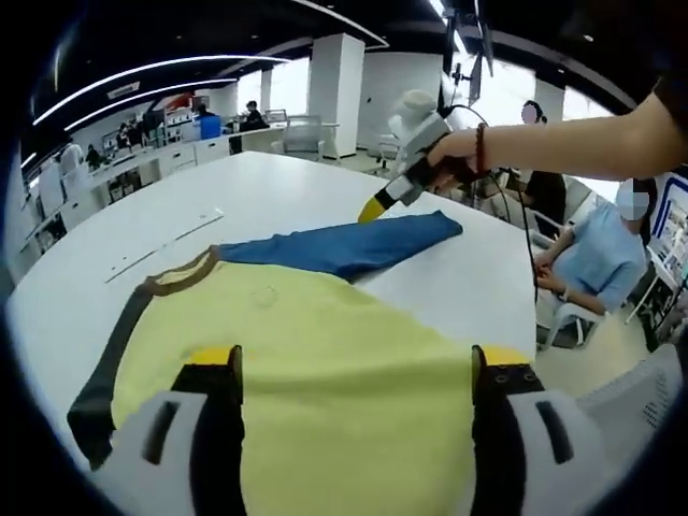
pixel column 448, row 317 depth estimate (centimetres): 24
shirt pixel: column 324, row 355
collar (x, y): column 183, row 274
